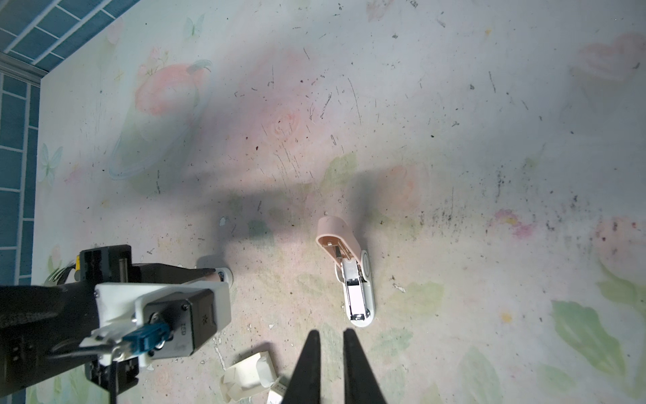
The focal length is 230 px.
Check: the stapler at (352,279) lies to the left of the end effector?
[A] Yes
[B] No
[B]
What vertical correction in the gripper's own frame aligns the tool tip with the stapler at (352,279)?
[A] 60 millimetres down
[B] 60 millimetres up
[A]
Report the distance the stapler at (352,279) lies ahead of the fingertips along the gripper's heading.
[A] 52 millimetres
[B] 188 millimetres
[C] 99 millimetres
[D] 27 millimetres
[C]
